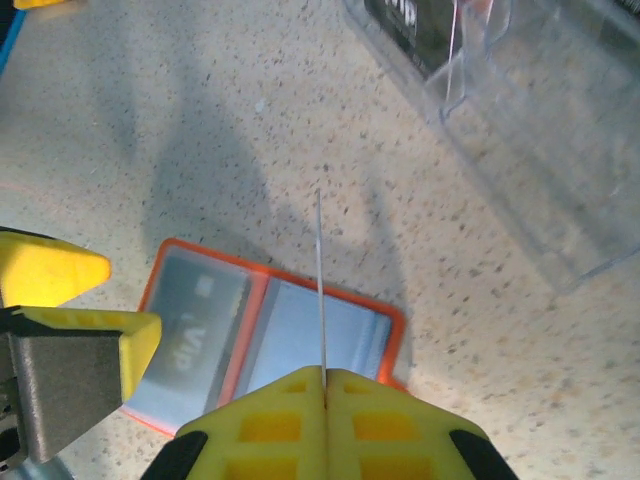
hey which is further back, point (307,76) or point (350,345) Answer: point (307,76)
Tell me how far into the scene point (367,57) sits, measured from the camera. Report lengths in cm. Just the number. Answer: 22.1
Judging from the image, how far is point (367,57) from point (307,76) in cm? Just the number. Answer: 4.0
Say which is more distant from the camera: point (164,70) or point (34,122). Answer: point (34,122)
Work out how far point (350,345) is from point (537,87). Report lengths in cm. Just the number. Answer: 14.3
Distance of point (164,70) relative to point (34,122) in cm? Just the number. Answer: 20.7
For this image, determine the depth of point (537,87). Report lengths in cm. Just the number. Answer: 17.1
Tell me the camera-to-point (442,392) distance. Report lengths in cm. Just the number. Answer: 16.6
